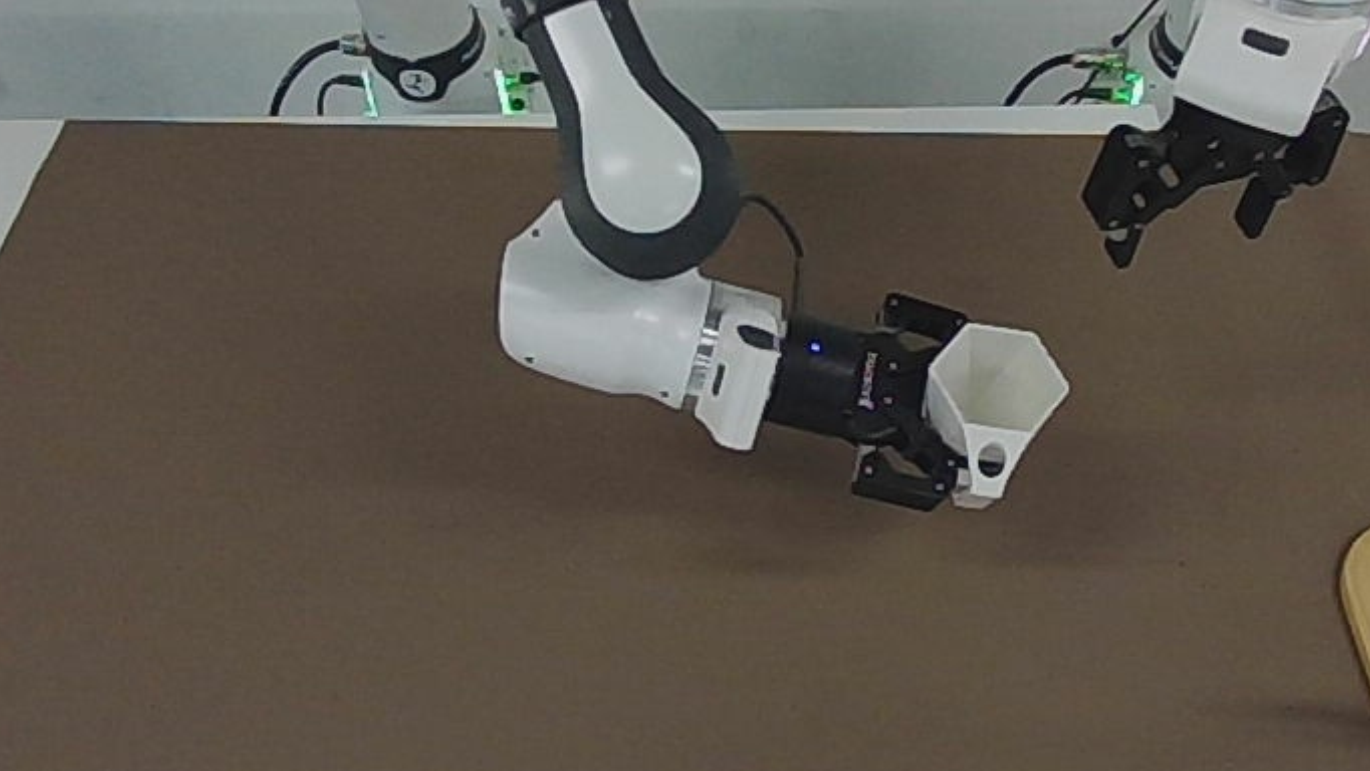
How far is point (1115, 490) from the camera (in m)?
1.009
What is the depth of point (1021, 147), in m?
1.236
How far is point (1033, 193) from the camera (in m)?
1.207
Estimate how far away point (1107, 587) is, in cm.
95.7
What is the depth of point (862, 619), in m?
0.940
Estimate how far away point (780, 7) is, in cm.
189.5
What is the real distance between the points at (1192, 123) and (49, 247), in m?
1.017
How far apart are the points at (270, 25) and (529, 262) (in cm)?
137.2
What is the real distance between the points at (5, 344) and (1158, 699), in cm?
100.0
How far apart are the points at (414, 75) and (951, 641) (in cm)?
80.5
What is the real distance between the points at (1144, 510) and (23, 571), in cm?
87.4
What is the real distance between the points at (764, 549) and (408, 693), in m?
0.282
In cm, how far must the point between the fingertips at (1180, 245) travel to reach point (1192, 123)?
12.0
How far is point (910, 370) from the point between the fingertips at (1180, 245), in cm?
18.6
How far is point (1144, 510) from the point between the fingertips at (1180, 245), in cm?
30.2
